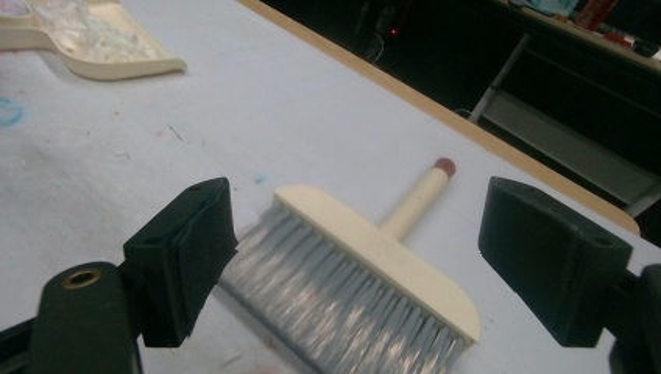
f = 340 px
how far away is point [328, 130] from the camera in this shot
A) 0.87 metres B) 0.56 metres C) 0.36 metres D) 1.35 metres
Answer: C
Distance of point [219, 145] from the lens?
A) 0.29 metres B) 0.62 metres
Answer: A
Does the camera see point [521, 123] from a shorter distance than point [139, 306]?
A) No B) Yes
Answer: A
